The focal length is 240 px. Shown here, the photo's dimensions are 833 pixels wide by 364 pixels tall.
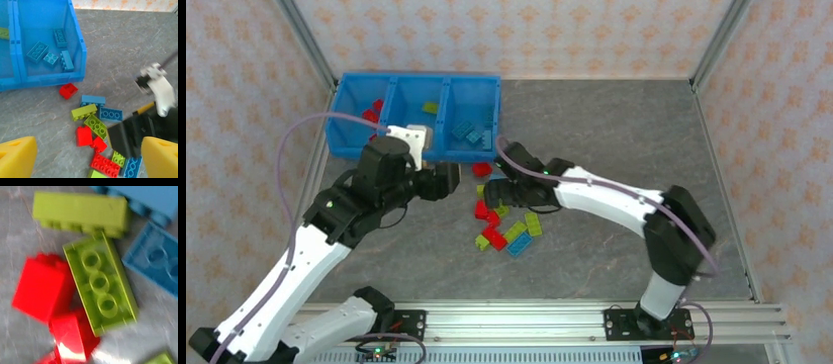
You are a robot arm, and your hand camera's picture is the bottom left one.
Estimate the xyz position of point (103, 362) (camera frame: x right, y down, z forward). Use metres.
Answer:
(0.012, 0.068, 0.191)

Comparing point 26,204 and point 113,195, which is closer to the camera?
point 113,195

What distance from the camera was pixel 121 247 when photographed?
0.178m

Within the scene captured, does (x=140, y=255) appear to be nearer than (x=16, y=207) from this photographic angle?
Yes

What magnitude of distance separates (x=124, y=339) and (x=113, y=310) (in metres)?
0.034

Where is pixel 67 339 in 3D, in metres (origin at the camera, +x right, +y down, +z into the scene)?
(-0.014, 0.043, 0.165)

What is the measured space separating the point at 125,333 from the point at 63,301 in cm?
5.3

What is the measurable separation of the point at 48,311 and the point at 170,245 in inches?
3.63

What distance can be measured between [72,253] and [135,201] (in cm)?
5.6

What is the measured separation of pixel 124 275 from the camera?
0.164 metres

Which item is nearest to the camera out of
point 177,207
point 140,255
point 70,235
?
point 177,207

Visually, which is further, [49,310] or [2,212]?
[2,212]

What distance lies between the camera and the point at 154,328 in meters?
0.175

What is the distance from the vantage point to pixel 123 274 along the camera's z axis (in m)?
0.166

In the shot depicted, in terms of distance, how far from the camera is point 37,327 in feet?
0.683

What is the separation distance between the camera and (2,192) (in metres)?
0.208

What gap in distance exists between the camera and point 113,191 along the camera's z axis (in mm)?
148

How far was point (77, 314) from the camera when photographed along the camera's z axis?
0.538ft

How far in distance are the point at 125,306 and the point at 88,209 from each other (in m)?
0.069

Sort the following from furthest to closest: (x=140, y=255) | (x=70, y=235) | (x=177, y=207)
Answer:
(x=70, y=235), (x=140, y=255), (x=177, y=207)

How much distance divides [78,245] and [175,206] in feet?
0.225

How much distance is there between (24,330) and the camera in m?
0.213

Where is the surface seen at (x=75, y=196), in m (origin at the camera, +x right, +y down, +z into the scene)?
(-0.009, -0.051, 0.153)
